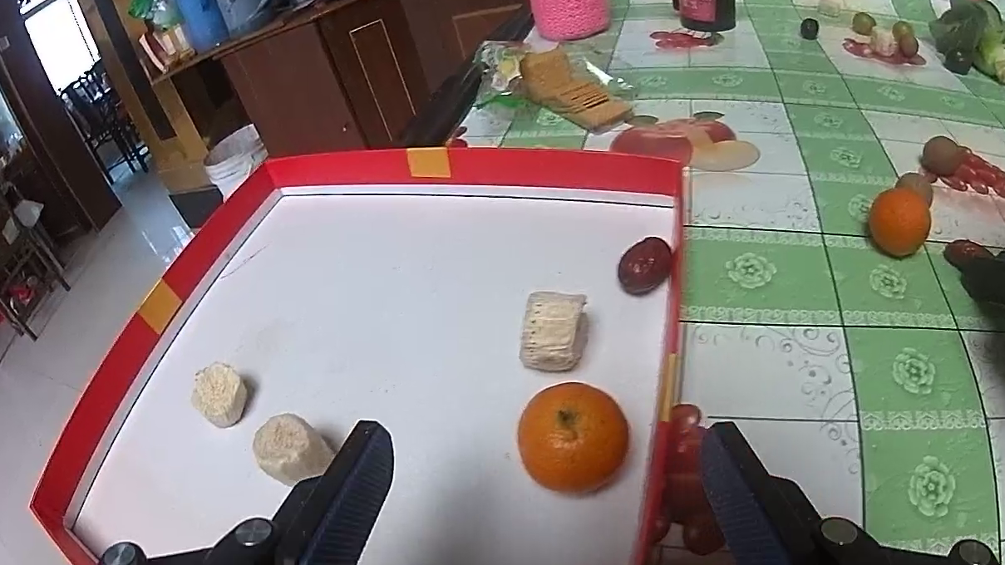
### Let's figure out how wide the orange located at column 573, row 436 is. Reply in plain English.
Probably around 3.3 cm.

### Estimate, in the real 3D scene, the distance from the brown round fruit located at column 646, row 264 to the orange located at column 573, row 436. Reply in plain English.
8.8 cm or so.

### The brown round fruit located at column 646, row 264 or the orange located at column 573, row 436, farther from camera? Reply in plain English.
Farther: the brown round fruit

